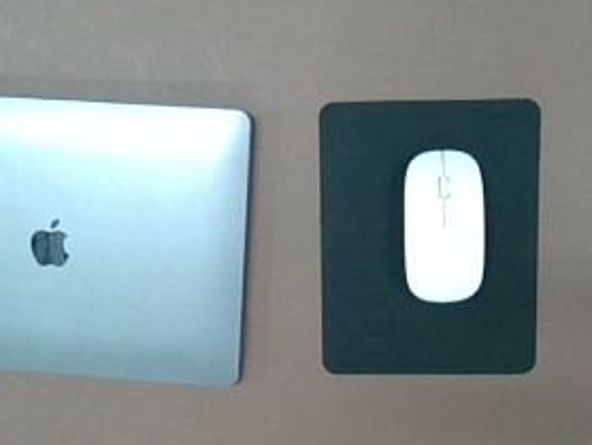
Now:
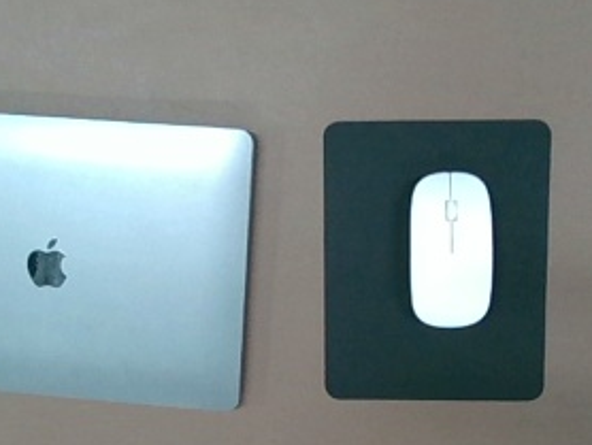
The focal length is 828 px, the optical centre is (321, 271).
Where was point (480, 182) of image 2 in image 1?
[472, 159]
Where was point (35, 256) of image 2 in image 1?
[38, 236]
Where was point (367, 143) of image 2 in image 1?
[361, 123]
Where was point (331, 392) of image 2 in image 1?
[328, 368]
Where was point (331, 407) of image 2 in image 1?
[328, 383]
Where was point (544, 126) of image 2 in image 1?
[534, 105]
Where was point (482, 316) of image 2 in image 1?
[475, 290]
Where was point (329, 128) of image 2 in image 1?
[324, 109]
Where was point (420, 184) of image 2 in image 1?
[414, 162]
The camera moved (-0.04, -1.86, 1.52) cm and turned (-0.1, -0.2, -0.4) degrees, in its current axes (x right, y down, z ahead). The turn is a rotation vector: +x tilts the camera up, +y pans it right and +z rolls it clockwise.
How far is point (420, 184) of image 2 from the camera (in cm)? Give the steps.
Match in image 1: (414, 162)
Lens distortion: small
Without the rotation = (414, 162) rotated by (0.1, 0.2, 0.4) degrees = (418, 161)
Disparity in y = 161 - 184 = -23 px
Pixels from centre = 161 - 271 = -110 px
Depth = (focal length * move down - pixels from centre * move ahead) / disparity = (828 * (-1.86) - (-110) * 1.52) / (-23) = (-1540.08 - (-167.2)) / (-23) = -1372.88 / (-23) = 59.7 cm
